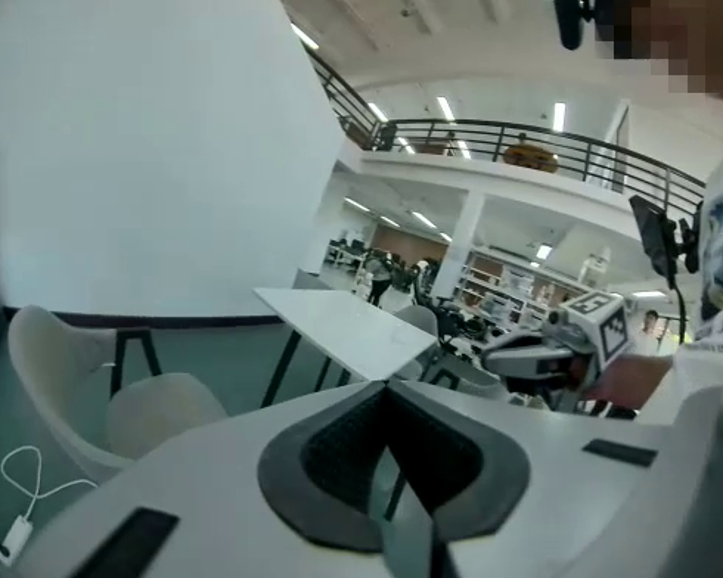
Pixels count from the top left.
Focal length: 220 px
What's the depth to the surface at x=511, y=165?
Looking through the camera, the surface at x=511, y=165 is about 8.0 feet away.
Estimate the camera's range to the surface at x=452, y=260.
In camera coordinates, the surface at x=452, y=260 has a depth of 10.1 feet.
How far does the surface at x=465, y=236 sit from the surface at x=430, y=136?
A straight line from the surface at x=430, y=136 to the surface at x=465, y=236 would be 7.4 feet long.
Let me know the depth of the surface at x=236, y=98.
The depth of the surface at x=236, y=98 is 3.9 feet.
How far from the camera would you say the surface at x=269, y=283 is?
The distance from the camera to the surface at x=269, y=283 is 7.0 feet.
